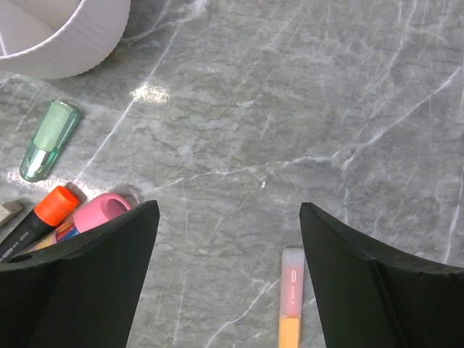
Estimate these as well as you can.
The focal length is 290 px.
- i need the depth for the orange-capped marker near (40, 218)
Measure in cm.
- 27.4 centimeters
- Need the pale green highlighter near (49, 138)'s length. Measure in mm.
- 87 millimeters
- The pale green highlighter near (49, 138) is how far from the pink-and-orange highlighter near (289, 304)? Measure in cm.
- 29.3 centimeters
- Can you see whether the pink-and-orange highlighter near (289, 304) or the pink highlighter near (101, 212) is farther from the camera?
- the pink-and-orange highlighter
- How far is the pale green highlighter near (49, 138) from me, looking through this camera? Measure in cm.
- 26.7 centimeters
